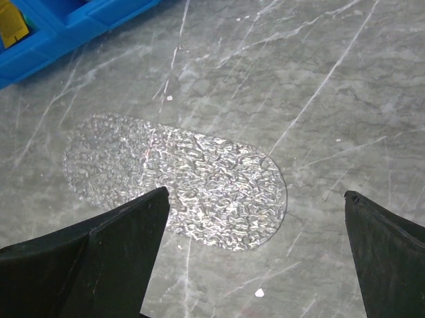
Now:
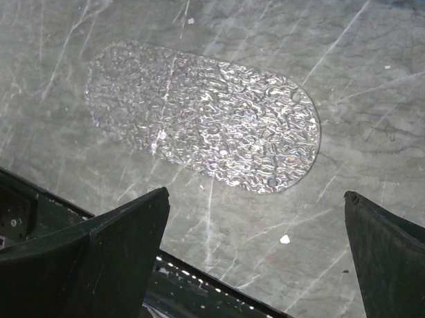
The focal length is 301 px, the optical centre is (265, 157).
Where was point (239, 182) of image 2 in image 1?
[216, 241]
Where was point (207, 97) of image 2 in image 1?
[184, 164]
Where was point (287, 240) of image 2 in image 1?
[262, 294]
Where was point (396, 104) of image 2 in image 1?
[348, 170]
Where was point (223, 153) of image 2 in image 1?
[201, 214]
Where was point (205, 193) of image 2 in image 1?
[183, 253]
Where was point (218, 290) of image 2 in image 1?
out of view
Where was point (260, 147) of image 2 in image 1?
[234, 209]
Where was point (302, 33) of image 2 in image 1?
[267, 111]
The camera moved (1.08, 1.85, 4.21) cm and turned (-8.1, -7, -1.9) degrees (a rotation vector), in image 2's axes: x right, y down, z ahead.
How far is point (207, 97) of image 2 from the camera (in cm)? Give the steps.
Match in image 1: (184, 164)
Lens distortion: small
With the camera's turn undone = (184, 164) rotated by (8.1, 7, 1.9) degrees = (222, 120)
Parallax in y = 120 - 97 = 23 px
Pixels from centre = 120 - 157 = -37 px
Depth = (focal length · move down - pixels from centre · move ahead) / parallax = (301 · 1.85 - (-37) · 4.21) / 23 = (556.85 - (-155.77)) / 23 = 712.62 / 23 = 31.0 cm
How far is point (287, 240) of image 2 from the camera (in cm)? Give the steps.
Match in image 1: (262, 294)
Lens distortion: small
With the camera's turn undone = (262, 294) rotated by (8.1, 7, 1.9) degrees = (295, 246)
Parallax in x = 295 - 287 = 8 px, too small to triangulate
Depth ≈ 29.3 cm
